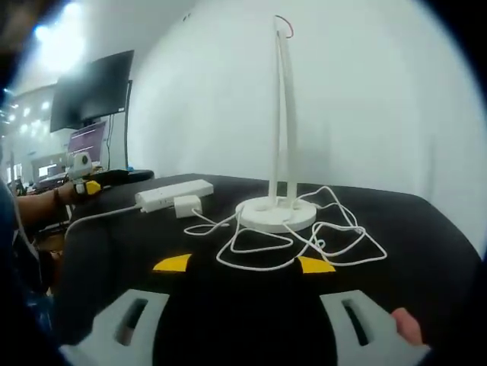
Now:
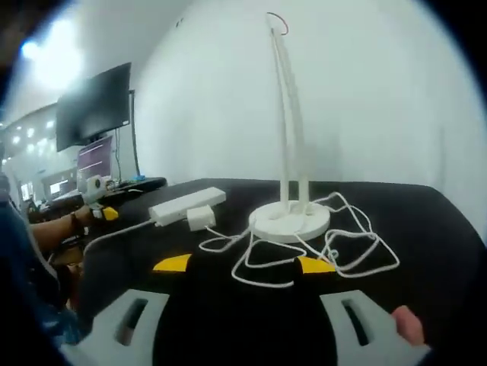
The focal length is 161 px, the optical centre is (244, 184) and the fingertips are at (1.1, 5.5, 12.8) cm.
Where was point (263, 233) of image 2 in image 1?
[250, 222]
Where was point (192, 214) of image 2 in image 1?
[179, 202]
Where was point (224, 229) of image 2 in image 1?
[211, 218]
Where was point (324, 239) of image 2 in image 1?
[311, 230]
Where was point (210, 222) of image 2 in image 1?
[197, 208]
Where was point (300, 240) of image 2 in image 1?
[288, 229]
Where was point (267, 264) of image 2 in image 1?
[252, 250]
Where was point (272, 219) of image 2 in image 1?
[259, 210]
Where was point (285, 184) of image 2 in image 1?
[274, 178]
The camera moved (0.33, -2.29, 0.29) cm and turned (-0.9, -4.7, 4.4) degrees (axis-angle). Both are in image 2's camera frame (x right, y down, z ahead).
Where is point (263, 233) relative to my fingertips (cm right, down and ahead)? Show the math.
In image 1: (250, 222)
Lens distortion: too large to triangulate
Depth ~ 23.7 cm
Right of the camera ~ 2.9 cm
Down from the camera ~ 7.5 cm
Offset = (right, down, depth) - fingertips = (2.9, 7.5, 23.7) - (1.1, 5.5, 12.8) = (1.8, 2.0, 10.9) cm
Would closing now pinch that exact spot? no
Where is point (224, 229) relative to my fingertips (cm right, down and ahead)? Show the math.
In image 1: (211, 218)
Lens distortion: too large to triangulate
Depth ~ 28.6 cm
Right of the camera ~ -3.7 cm
Down from the camera ~ 8.4 cm
Offset = (right, down, depth) - fingertips = (-3.7, 8.4, 28.6) - (1.1, 5.5, 12.8) = (-4.8, 2.9, 15.8) cm
Would closing now pinch that exact spot? no
